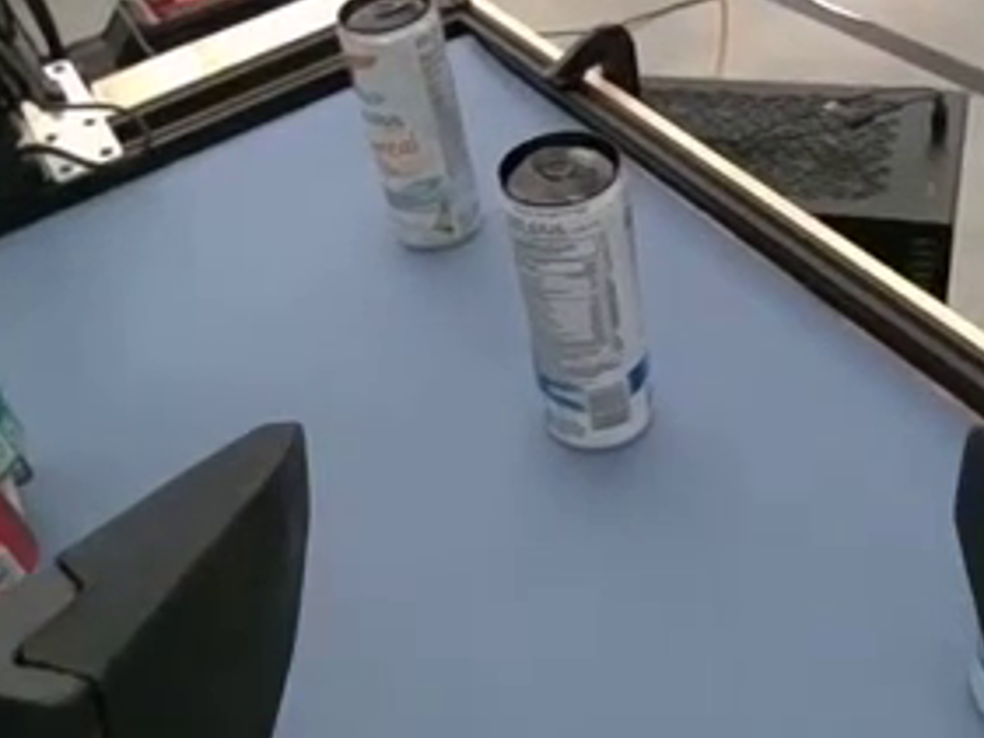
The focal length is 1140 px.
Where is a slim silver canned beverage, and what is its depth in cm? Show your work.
Pixel: (565, 187)
Opposite edges: (526, 299), (640, 281)
Size in pixels = sqrt((640 - 526)**2 + (299 - 281)**2) = 115 px
Actual size ~ 5.2 cm
Distance = focal length * actual size / size in pixels = 1140 * 5.2 / 115 = 51.5 cm
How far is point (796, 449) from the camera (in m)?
0.557
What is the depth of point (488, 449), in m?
0.587
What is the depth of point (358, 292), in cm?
70.0
